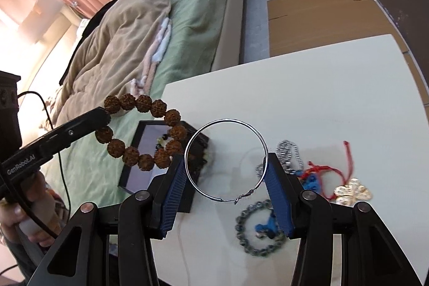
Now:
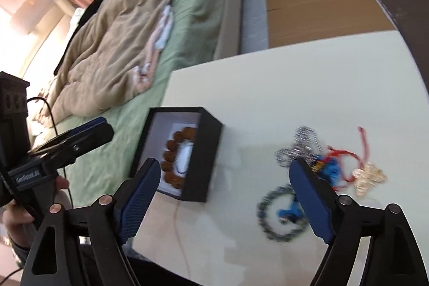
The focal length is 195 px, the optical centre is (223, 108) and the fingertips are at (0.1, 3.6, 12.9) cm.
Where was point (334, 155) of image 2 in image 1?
[315, 170]
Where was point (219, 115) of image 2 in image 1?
[206, 128]
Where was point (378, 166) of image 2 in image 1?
[363, 184]
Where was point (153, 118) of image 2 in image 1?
[144, 131]
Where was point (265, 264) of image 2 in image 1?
[241, 277]
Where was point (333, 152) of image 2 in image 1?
[313, 168]
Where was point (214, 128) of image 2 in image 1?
[201, 141]
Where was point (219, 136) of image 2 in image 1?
[205, 149]
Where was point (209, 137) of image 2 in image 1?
[196, 149]
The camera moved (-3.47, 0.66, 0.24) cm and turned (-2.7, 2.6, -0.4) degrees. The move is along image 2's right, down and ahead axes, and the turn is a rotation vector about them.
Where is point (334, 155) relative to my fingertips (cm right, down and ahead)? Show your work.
Same point in image 1: (315, 170)
Lens distortion: too large to triangulate
Depth ≈ 18.2 cm
Right of the camera ≈ 12.1 cm
Down from the camera ≈ 5.0 cm
From the fingertips = (right, down, depth) - fingertips = (12.1, 5.0, 18.2) - (0.1, 3.6, 12.9) = (12.0, 1.4, 5.3) cm
Is that point where the fingertips would close? no
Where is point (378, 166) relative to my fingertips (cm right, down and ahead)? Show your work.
Same point in image 1: (363, 184)
Lens distortion: too large to triangulate
Depth ≈ 15.5 cm
Right of the camera ≈ 17.0 cm
Down from the camera ≈ 6.3 cm
From the fingertips = (right, down, depth) - fingertips = (17.0, 6.3, 15.5) - (0.1, 3.6, 12.9) = (16.9, 2.7, 2.6) cm
Is that point where the fingertips would close? no
